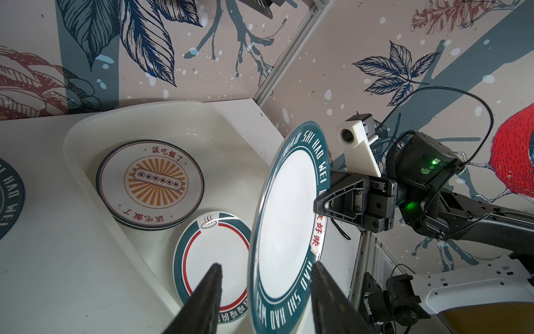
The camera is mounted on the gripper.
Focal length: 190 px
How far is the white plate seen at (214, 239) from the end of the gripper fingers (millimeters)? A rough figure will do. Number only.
314

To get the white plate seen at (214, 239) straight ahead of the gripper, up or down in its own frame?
down

